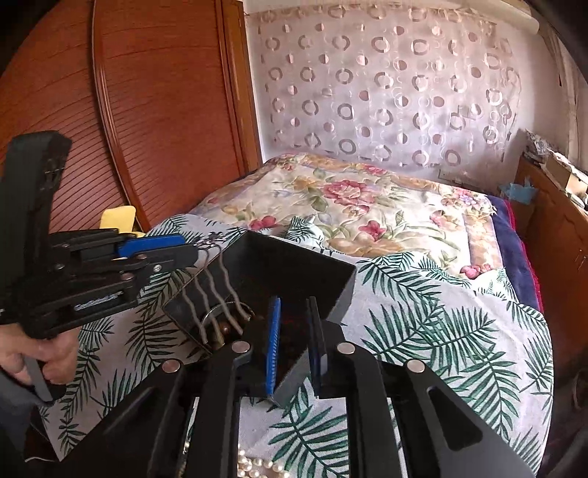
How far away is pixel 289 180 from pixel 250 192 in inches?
9.27

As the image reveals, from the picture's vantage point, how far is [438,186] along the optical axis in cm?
100.3

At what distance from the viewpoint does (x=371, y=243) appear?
0.71 metres

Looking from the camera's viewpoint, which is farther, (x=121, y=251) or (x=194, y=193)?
(x=194, y=193)

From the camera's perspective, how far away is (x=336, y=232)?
771mm

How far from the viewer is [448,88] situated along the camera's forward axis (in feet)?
3.53

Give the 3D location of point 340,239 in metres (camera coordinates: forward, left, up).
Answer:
(0.741, -0.156, 0.030)

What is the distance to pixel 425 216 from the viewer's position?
2.700 ft

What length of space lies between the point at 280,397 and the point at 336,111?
202.9 centimetres

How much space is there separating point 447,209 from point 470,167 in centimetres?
103.9

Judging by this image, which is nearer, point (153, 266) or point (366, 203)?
point (153, 266)

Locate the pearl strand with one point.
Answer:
[257, 467]

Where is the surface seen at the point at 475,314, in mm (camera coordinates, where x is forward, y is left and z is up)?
(186, -207, -76)

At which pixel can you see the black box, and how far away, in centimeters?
[294,264], 22.5 centimeters

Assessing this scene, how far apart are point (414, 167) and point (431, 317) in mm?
1868

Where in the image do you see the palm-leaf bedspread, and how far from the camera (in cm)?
(440,330), 18.4 cm

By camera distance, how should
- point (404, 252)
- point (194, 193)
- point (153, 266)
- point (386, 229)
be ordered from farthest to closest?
point (194, 193) > point (386, 229) > point (404, 252) > point (153, 266)

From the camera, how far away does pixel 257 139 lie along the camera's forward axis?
210.9 cm

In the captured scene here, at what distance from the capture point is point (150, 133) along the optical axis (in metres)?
0.71

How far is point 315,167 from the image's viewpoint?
122.8 cm
